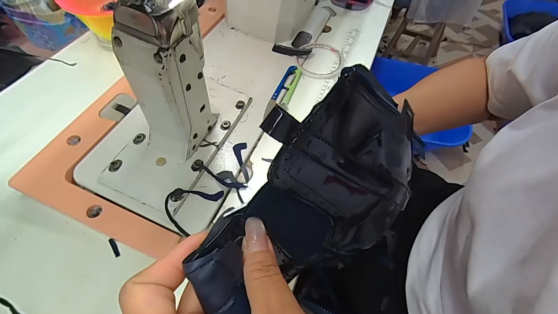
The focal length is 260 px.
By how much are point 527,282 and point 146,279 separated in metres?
0.24

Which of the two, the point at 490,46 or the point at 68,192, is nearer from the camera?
the point at 68,192

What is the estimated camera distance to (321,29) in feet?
1.67

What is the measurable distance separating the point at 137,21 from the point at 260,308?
0.714 ft

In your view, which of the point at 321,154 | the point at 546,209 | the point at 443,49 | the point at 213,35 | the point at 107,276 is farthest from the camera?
the point at 443,49

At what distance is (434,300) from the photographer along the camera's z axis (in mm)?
292

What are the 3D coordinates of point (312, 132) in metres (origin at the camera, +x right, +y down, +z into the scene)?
(0.019, -0.013, 0.144)

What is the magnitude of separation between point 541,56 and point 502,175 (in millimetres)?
135

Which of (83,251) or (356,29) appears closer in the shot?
(83,251)

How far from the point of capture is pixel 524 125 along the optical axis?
0.24m

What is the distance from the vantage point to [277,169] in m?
0.15

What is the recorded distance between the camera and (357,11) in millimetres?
532

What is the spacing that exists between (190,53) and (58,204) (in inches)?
8.93

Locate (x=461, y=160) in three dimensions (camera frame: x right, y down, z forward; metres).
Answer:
(0.829, 0.018, 1.180)

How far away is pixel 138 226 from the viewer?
288 mm

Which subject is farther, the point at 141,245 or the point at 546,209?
the point at 141,245

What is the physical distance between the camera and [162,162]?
1.040ft

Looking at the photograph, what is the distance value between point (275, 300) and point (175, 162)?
246mm

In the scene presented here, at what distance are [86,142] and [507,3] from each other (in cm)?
224.1

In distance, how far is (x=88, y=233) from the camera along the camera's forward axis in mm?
289

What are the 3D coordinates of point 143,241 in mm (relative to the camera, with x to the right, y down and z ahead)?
(-148, 92, 283)

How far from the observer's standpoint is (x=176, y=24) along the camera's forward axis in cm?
20.7

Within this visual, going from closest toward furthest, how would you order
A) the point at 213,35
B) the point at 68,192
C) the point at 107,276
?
the point at 107,276
the point at 68,192
the point at 213,35
